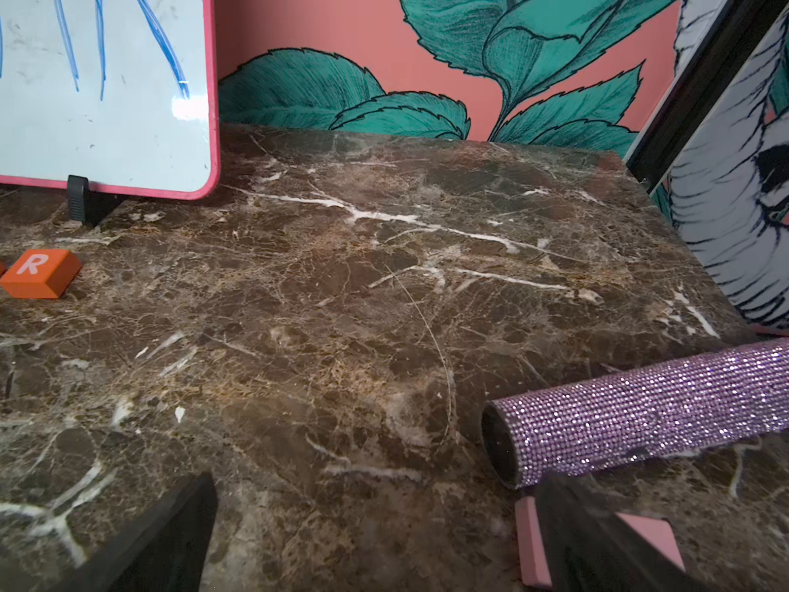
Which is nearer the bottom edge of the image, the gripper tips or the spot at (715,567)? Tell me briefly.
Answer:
The spot at (715,567) is closer to the bottom edge than the gripper tips.
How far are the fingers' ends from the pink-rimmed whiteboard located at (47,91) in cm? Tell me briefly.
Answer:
The fingertips are 35.0 cm from the pink-rimmed whiteboard.
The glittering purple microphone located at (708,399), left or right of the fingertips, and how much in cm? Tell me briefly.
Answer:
15.8 cm to the right.
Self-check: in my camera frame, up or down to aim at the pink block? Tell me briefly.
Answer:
Down, in the camera frame.
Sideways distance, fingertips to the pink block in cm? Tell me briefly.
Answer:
From here, 12.1 cm to the right.
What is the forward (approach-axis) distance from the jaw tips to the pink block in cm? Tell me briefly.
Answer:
About 2.6 cm along the axis.
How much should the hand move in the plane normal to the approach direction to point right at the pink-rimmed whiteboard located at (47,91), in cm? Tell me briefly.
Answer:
It's 24.4 cm to the left and 11.0 cm up.
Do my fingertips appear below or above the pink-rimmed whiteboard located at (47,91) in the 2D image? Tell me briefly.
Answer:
The fingertips appear below the pink-rimmed whiteboard located at (47,91) in the 2D image.
